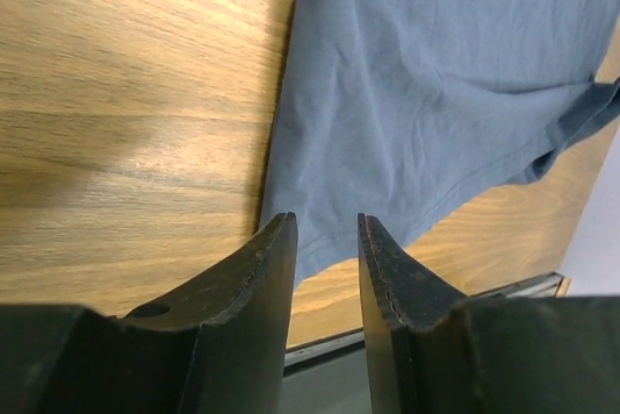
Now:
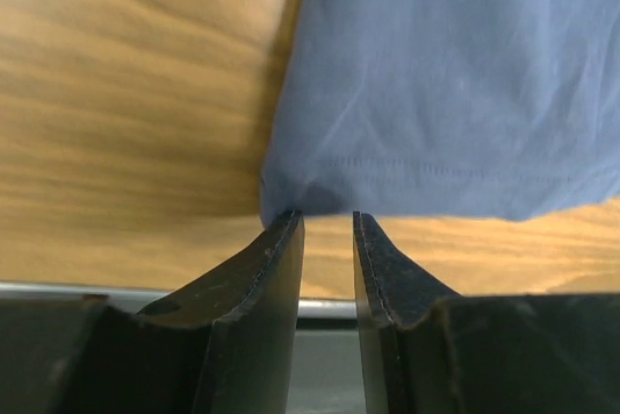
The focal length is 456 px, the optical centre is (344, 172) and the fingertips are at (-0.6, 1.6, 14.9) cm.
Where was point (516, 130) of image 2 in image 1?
[382, 202]
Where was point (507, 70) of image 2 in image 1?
[373, 172]
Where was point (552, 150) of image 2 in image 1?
[402, 208]
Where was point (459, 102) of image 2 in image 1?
[352, 194]
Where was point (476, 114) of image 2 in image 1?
[362, 199]
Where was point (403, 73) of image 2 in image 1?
[323, 186]
